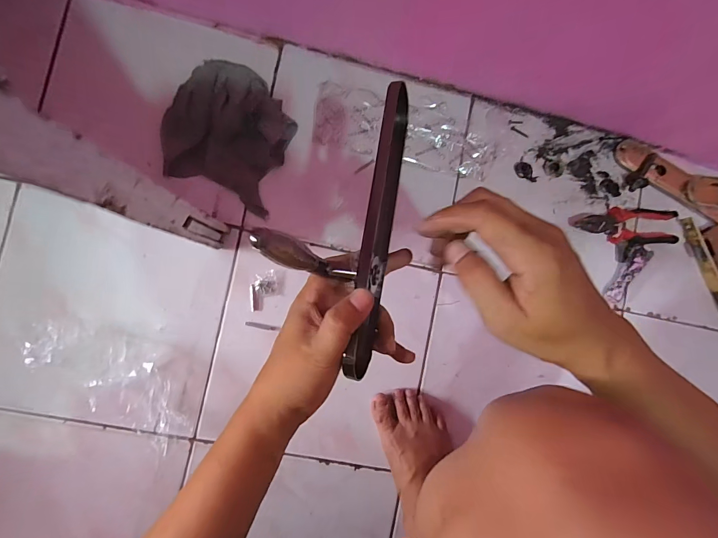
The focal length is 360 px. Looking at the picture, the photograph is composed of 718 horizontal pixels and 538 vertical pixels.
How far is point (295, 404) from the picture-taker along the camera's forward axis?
264mm

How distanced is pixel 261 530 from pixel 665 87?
911mm

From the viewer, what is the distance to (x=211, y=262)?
20.32 inches

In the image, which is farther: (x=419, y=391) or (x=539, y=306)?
(x=419, y=391)

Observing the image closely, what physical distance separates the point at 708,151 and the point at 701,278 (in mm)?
206

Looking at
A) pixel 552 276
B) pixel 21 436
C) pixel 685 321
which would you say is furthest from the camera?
pixel 685 321

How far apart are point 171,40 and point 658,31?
728 millimetres

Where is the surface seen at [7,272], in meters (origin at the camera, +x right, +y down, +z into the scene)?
(-0.478, 0.004, 0.492)

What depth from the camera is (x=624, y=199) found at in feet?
1.914

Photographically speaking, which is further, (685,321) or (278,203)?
(685,321)

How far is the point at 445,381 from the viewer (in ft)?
1.780

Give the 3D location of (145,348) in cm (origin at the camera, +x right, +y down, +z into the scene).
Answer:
(-29.2, 10.9, 49.7)

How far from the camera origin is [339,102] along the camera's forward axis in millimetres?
526

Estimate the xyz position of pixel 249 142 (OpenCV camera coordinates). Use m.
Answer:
(-0.152, -0.175, 0.502)

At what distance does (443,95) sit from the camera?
55.7 cm

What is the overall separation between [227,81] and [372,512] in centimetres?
61.7

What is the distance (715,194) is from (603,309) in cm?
57.5

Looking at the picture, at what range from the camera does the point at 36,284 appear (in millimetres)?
492

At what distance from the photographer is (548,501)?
16.2cm

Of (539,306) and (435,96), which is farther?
(435,96)

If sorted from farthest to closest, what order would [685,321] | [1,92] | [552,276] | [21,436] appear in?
[685,321], [21,436], [552,276], [1,92]

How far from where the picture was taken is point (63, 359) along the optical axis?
49.2 centimetres

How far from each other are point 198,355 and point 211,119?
324 mm
